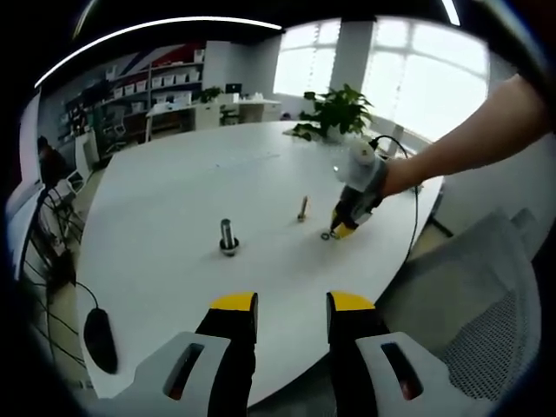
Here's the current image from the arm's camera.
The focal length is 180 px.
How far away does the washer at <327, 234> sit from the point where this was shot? 0.387 meters
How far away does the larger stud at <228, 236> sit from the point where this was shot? 0.291 meters
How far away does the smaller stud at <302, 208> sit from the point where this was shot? 0.393 meters
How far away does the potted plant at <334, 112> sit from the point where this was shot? 0.862 meters
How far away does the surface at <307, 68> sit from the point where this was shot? 2.951 meters
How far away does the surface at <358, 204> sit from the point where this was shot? 0.316 meters
